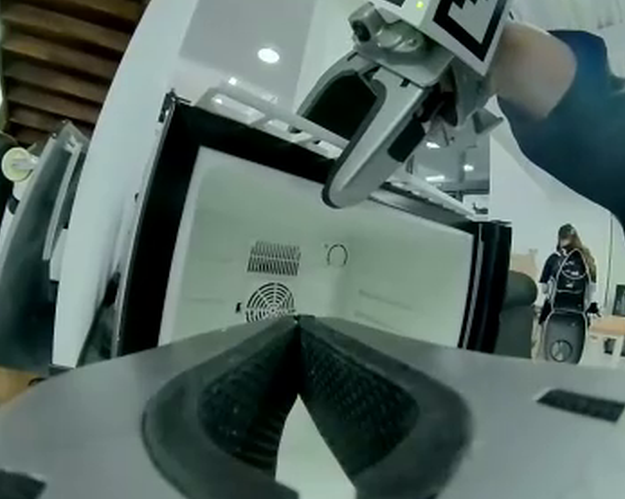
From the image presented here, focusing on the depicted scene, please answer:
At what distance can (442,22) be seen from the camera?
0.109 metres

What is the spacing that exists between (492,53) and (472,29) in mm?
26

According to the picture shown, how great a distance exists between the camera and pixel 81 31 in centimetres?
124.6

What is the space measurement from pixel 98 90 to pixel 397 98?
289.6 centimetres

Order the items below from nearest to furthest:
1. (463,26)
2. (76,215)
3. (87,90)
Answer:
(463,26) < (76,215) < (87,90)

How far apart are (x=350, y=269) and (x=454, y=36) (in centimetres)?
45.8

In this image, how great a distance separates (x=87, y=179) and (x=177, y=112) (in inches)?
47.23

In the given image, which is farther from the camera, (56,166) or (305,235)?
(56,166)

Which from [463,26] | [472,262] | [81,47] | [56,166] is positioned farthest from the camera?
[81,47]

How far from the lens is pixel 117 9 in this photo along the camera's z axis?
3.948 ft

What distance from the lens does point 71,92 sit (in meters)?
1.639

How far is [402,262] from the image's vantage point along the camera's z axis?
1.535 ft

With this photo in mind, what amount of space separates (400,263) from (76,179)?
1.278m

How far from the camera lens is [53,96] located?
5.452 ft

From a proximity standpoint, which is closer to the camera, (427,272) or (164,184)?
(164,184)

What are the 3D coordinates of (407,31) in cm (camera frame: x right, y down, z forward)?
(6.7, -14.0, 13.9)

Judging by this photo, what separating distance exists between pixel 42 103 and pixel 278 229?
3.063 m

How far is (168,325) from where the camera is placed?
0.161m

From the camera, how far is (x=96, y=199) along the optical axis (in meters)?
0.965

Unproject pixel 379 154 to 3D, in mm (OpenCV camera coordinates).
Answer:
(45, -61, 169)

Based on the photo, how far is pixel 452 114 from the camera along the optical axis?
165 mm

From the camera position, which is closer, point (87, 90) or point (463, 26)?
point (463, 26)

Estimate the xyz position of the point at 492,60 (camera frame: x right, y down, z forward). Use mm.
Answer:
(132, -125, 144)
